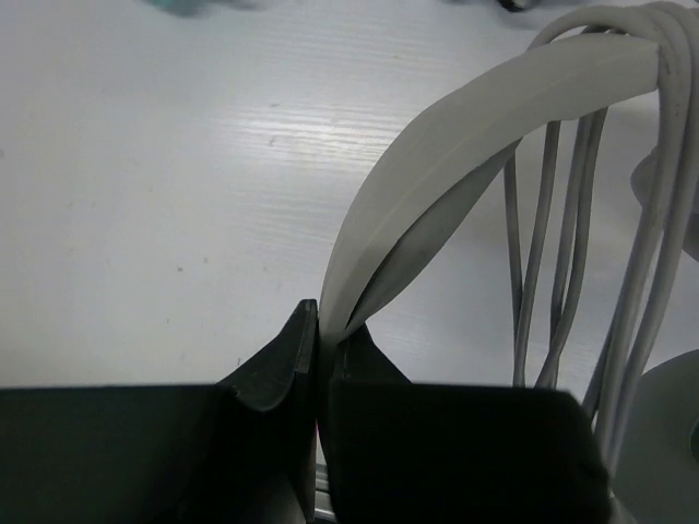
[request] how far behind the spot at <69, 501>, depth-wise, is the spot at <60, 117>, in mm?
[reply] Around 311 mm
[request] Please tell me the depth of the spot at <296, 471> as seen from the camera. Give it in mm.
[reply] Around 73 mm
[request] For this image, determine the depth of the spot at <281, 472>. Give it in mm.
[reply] Around 62 mm
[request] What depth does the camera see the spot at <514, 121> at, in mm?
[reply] Around 86 mm
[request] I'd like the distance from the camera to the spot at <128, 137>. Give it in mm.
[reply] Around 335 mm
